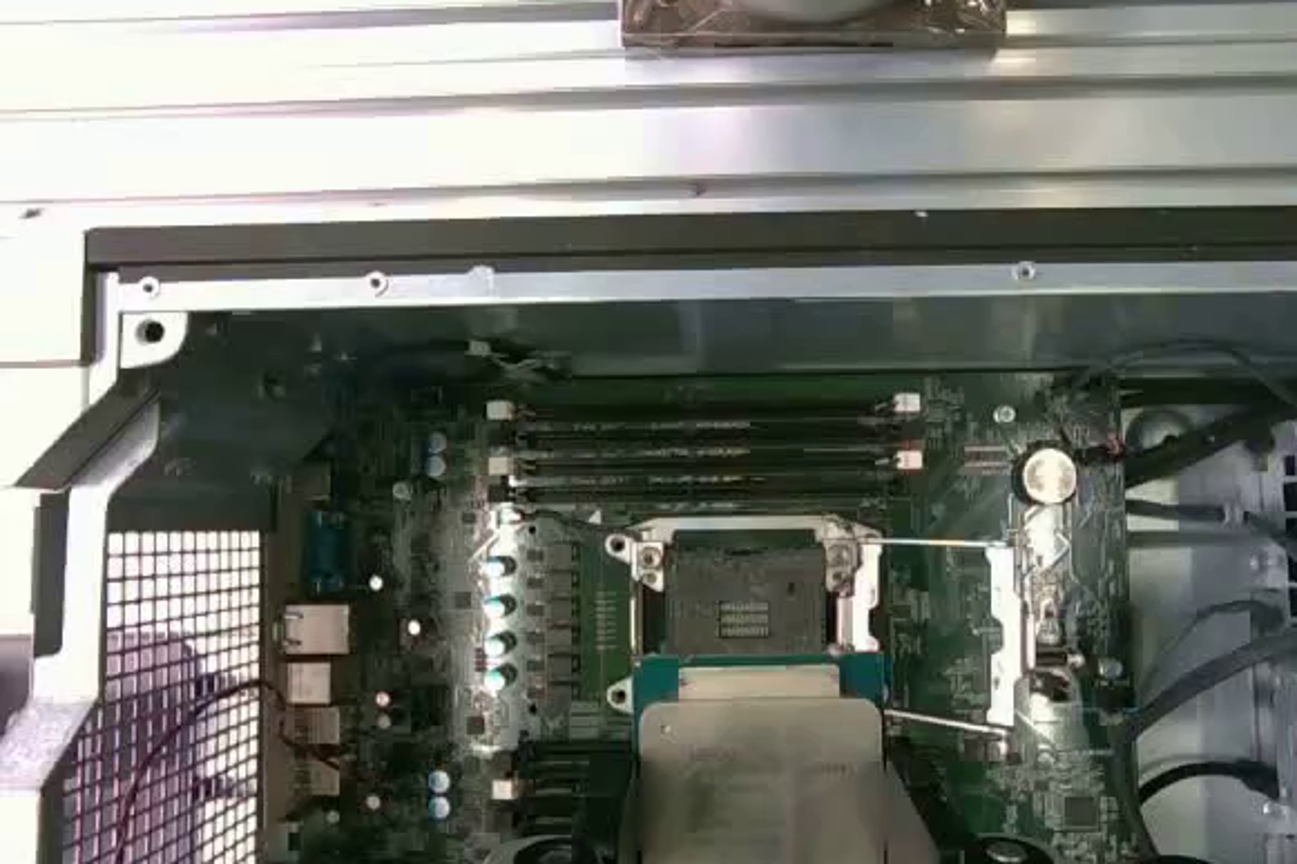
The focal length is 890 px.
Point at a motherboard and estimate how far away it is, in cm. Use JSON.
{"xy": [514, 541], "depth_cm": 33.2}
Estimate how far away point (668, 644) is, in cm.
32.5
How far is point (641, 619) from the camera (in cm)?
32.7
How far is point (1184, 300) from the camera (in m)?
0.193
